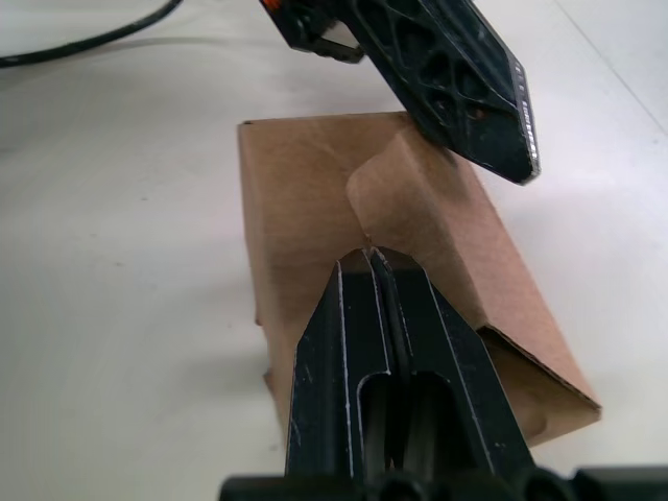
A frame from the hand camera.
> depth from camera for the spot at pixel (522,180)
4.1 inches.
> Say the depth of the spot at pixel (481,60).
3.9 inches.
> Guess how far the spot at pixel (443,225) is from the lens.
3.9 inches.
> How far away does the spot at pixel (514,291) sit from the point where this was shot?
3.9 inches.
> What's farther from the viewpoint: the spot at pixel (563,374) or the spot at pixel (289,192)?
The spot at pixel (289,192).
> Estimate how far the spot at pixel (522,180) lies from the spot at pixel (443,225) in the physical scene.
1.0 inches.
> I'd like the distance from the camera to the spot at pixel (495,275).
3.9 inches.
